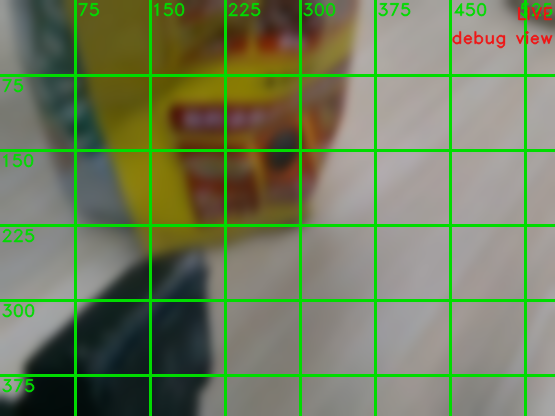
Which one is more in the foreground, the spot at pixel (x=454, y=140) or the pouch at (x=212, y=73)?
The pouch at (x=212, y=73), it seems.
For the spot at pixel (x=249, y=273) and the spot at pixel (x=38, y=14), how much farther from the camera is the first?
That's about 5.9 cm.
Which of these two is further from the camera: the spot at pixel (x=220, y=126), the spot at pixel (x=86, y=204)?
That's the spot at pixel (x=86, y=204).
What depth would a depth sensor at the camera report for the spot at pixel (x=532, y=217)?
Approximately 17.1 cm.
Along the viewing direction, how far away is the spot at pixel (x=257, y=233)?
It's about 16.8 cm away.
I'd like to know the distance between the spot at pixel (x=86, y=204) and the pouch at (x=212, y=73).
The distance is about 6.0 cm.
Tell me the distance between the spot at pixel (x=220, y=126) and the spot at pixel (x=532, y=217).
roughly 10.2 cm
